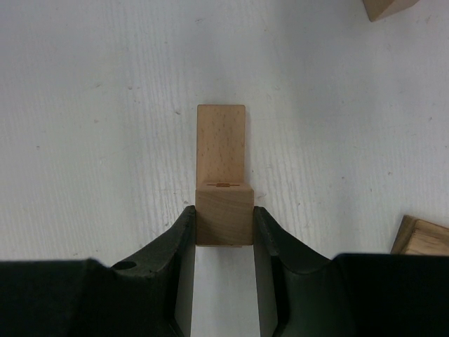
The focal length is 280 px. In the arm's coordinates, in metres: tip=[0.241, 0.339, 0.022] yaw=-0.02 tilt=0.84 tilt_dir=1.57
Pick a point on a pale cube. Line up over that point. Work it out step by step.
Pale cube: at (223, 210)
Going straight down, the gripper lands at: (227, 206)
Gap right in the picture ≈ -0.002 m
Gap up in the picture ≈ -0.001 m
Picture right, in the arm's axes = (cos(yaw), sin(yaw)) = (cos(-0.02), sin(-0.02)) = (1.000, -0.020)
Picture up, in the arm's axes = (-sin(yaw), cos(yaw)) = (0.020, 1.000)
Move = gap right × picture right + gap up × picture up = -0.002 × (1.000, -0.020) + (-0.001) × (0.020, 1.000) = (-0.002, -0.001) m
New position = tip + move = (0.241, 0.339) + (-0.002, -0.001) = (0.239, 0.338) m
Length of the move = √((-0.002)² + (-0.001)²) = 0.002 m
Lined up already (within 0.02 m)? 0.002 < 0.02, so yes
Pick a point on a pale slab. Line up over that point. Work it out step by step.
Pale slab: at (221, 140)
Going straight down, the gripper lands at: (227, 206)
Gap right in the picture ≈ -0.005 m
Gap up in the picture ≈ 0.037 m
Picture right, in the arm's axes = (cos(yaw), sin(yaw)) = (cos(-0.02), sin(-0.02)) = (1.000, -0.020)
Picture up, in the arm's axes = (-sin(yaw), cos(yaw)) = (0.020, 1.000)
Move = gap right × picture right + gap up × picture up = -0.005 × (1.000, -0.020) + 0.037 × (0.020, 1.000) = (-0.004, 0.037) m
New position = tip + move = (0.241, 0.339) + (-0.004, 0.037) = (0.237, 0.376) m
Length of the move = √((-0.004)² + 0.037²) = 0.037 m
Lined up already (within 0.02 m)? 0.037 ≥ 0.02, so no
